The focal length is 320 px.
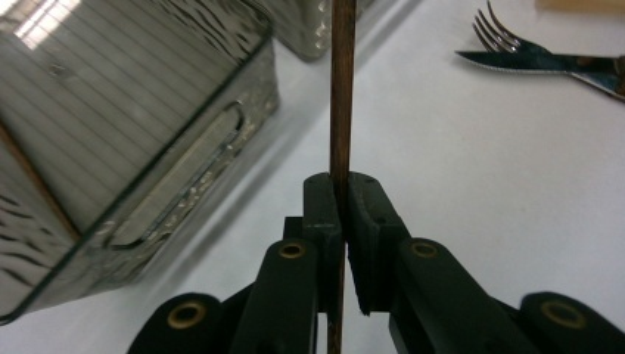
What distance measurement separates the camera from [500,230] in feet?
0.629

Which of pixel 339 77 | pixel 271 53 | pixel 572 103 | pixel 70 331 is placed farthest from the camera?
pixel 572 103

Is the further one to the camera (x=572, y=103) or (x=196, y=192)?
(x=572, y=103)

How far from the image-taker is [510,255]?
7.44 inches

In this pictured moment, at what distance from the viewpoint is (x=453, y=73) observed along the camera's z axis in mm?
211

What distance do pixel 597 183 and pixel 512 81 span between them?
0.082 meters

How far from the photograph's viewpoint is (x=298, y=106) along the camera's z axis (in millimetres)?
205

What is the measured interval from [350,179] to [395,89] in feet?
0.450

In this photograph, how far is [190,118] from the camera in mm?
123

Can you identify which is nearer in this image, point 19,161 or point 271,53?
point 271,53

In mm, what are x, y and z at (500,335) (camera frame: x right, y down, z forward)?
(28, 23, 46)

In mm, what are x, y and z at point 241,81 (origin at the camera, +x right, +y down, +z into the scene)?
(-29, -40, 134)

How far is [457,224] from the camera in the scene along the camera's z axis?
0.192 meters

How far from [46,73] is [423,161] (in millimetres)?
248

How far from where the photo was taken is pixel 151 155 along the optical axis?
0.195m

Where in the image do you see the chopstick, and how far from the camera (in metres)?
(339, 89), 0.082 metres

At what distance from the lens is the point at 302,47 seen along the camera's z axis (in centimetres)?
19.6

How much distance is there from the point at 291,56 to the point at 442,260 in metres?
0.181
